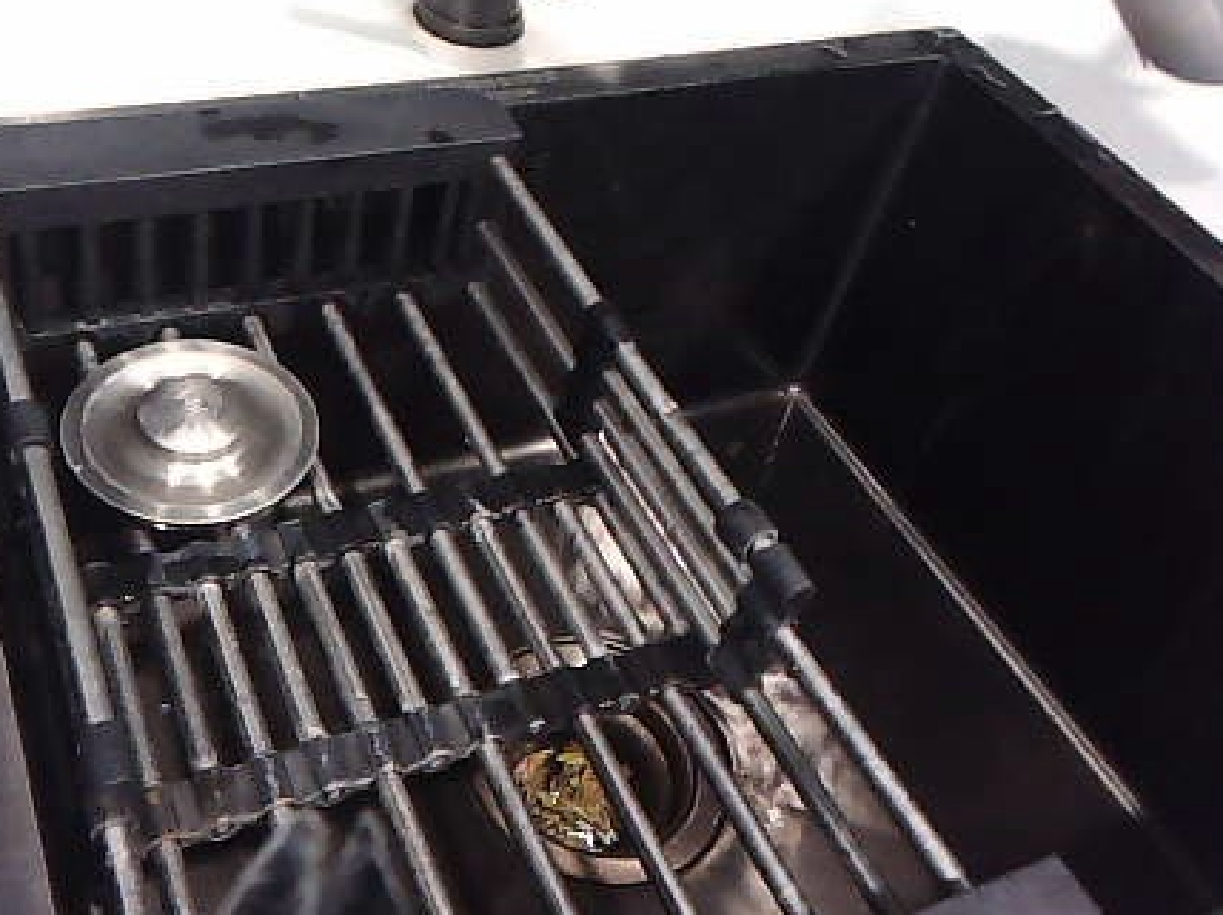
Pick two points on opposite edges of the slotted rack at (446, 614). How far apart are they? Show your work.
True size ≈ 19.6 cm
Edge pixels: (62, 649), (744, 499)
Apparent size = √((744 − 62)² + (649 − 499)²) = 698 px
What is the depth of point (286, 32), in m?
0.54
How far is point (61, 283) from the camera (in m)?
0.47
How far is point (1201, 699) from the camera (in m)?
0.52
